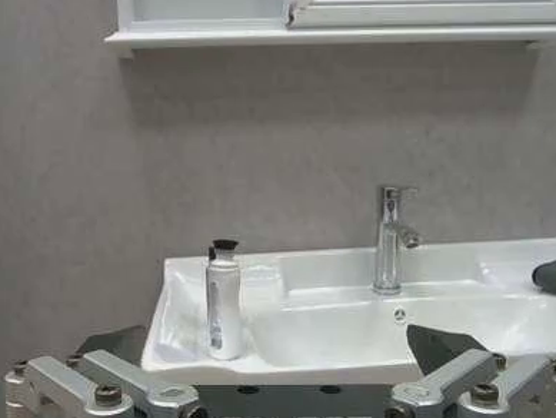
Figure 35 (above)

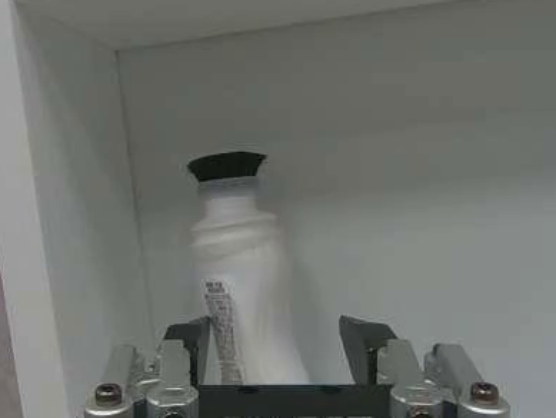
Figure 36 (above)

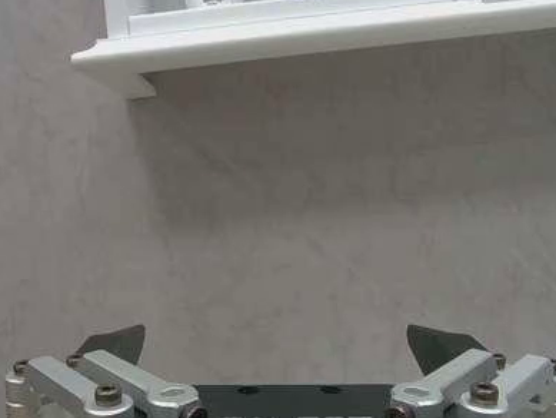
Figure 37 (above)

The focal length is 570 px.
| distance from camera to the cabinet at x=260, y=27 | 401 mm |
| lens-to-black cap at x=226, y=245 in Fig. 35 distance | 699 mm |
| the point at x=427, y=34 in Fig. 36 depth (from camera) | 257 mm |
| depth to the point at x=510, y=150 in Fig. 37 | 516 mm |
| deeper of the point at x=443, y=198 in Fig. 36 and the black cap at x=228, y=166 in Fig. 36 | the point at x=443, y=198 in Fig. 36 |
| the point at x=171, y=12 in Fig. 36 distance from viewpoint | 215 mm |
